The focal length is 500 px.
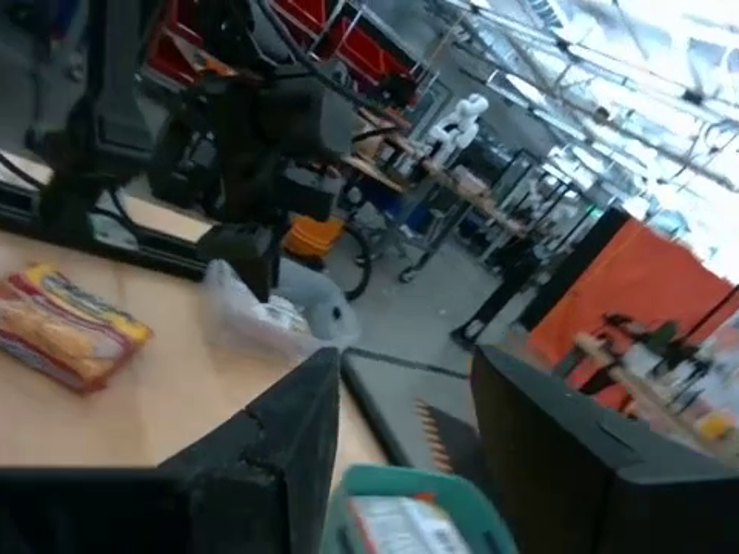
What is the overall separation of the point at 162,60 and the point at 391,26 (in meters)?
2.376

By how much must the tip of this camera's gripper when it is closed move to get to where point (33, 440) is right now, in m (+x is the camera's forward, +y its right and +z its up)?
(0.246, -0.254, -0.101)

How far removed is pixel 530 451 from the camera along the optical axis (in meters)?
0.078

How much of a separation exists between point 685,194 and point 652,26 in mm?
1428

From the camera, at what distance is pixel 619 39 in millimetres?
4480

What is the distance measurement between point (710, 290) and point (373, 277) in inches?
100.92

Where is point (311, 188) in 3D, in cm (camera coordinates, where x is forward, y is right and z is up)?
(46.4, -5.4, 8.2)

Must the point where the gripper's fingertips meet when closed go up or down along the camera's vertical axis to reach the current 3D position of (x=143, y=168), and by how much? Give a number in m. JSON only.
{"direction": "up", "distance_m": 0.139}

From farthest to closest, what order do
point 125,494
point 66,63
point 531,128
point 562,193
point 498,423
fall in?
point 531,128 > point 562,193 > point 66,63 > point 498,423 > point 125,494

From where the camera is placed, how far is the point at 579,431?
2.67 inches

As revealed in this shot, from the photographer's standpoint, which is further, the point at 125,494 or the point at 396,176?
the point at 396,176

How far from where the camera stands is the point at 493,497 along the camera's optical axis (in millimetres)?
2319

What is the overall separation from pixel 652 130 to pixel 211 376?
16.818 ft

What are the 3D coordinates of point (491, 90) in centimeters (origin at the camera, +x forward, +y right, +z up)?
(532.3, 129.2, 198.2)

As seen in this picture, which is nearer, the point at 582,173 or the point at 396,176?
the point at 396,176

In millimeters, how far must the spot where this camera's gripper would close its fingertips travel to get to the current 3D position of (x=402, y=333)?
3294

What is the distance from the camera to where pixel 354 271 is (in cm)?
367.2

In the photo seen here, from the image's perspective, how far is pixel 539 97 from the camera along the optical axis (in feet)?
16.865

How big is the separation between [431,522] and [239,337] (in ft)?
0.977

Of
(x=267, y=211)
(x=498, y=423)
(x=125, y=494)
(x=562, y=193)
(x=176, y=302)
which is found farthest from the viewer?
(x=562, y=193)

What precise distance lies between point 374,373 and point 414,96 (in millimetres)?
2989

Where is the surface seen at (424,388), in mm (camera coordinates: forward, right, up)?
(2878, 311, -642)

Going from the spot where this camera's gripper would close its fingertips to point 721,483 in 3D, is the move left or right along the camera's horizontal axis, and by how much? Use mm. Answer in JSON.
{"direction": "right", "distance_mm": 23}

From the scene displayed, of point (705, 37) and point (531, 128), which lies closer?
point (705, 37)

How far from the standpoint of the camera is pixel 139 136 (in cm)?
53.4

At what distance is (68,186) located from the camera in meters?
0.527

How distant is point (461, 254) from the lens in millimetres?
5688
